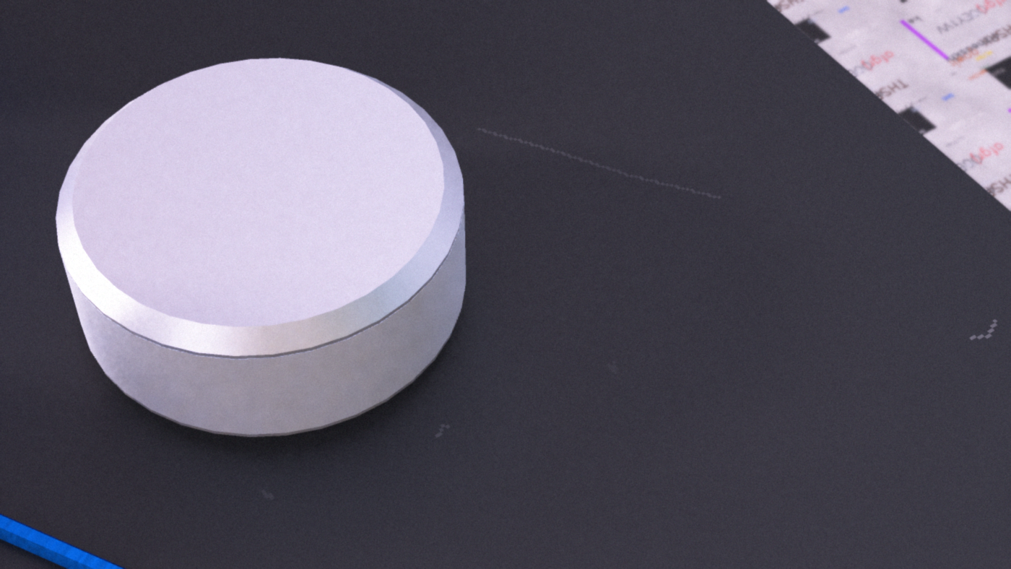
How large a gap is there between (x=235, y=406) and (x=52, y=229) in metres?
0.080

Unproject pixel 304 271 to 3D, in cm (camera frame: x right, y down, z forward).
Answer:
(-4.0, -0.3, 34.5)

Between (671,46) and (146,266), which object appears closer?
(146,266)

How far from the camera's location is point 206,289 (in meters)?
0.342

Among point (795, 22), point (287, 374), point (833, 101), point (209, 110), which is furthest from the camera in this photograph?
point (795, 22)

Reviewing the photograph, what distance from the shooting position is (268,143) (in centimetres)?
36.8

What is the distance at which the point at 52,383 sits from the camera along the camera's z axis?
0.371 meters

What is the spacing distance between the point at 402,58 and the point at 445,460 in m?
0.123

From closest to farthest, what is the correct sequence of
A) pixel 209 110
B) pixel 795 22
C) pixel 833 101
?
pixel 209 110 < pixel 833 101 < pixel 795 22

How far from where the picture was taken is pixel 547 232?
15.73 inches

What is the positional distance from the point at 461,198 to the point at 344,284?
3.5 cm

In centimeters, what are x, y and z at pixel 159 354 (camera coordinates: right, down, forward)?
(-6.8, 1.4, 34.2)

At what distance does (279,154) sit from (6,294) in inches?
2.88

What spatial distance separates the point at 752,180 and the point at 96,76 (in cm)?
16.4

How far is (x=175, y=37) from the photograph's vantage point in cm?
44.3

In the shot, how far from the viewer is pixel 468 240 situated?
1.305 feet

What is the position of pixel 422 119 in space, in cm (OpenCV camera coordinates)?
(-1.8, -3.6, 37.3)

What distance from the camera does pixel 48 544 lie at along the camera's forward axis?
1.114ft

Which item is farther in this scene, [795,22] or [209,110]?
[795,22]

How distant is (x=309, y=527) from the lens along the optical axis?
0.347 meters

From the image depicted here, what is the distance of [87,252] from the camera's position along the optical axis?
1.142ft
